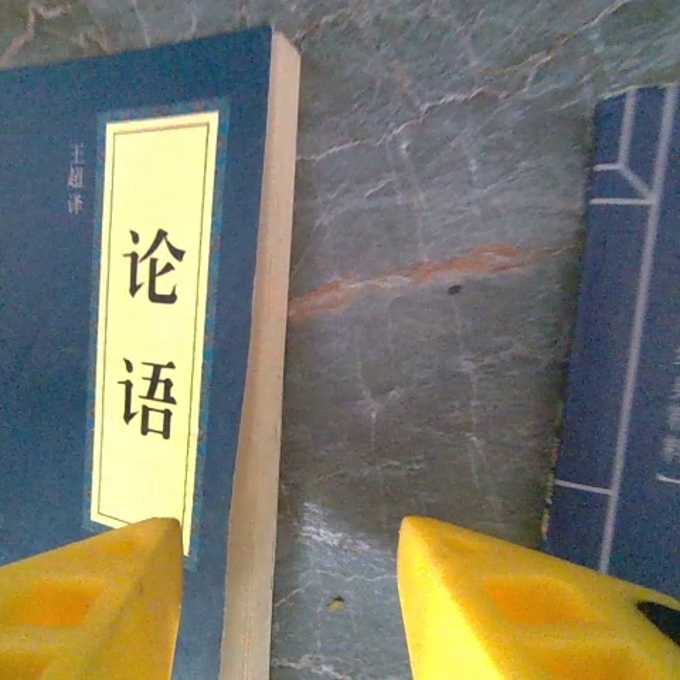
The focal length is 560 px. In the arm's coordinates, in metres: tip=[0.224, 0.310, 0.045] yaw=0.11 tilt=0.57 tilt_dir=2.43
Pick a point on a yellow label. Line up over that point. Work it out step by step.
Yellow label: at (153, 340)
Going straight down, the gripper lands at: (344, 492)
Error right in the picture ≈ -0.039 m
Error up in the picture ≈ 0.032 m
Picture right, in the arm's axes = (cos(yaw), sin(yaw)) = (cos(0.11), sin(0.11)) = (0.994, 0.110)
Picture up, in the arm's axes = (-sin(yaw), cos(yaw)) = (-0.110, 0.994)
Move = error right · picture right + error up · picture up = -0.039 · (0.994, 0.110) + 0.032 · (-0.110, 0.994) = (-0.042, 0.028) m
Goal = tip + move = (0.224, 0.310) + (-0.042, 0.028) = (0.182, 0.338) m
Distance to move = √((-0.042)² + 0.028²) = 0.050 m
Lined up already (within 0.02 m)? 0.050 ≥ 0.02, so no
